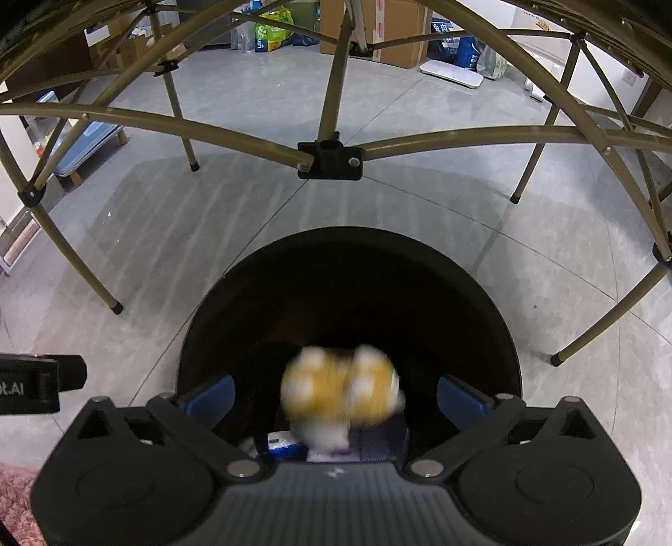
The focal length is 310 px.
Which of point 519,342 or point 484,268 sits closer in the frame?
point 519,342

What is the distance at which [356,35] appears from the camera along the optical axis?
30.5 cm

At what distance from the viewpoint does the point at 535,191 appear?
70.3cm

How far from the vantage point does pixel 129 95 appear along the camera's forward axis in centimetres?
114.7

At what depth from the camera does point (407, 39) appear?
0.39m

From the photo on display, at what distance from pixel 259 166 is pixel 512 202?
63.7 centimetres

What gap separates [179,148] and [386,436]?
3.029 ft

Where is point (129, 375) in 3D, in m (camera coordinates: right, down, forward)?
(-0.351, 0.122, 0.436)

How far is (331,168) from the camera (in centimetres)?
21.4

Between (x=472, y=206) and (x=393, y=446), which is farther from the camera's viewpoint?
(x=472, y=206)

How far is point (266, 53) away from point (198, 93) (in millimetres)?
621

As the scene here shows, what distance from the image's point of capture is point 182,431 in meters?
0.07

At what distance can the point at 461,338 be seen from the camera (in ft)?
0.77

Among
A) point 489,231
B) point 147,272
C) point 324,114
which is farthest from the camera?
point 489,231

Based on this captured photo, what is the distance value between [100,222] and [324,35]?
2.244 ft

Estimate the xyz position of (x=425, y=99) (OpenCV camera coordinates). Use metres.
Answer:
(0.336, -0.774, 0.966)

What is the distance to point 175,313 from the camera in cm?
49.7

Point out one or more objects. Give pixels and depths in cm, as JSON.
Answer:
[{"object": "black round bin", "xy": [349, 269], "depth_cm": 25.2}]
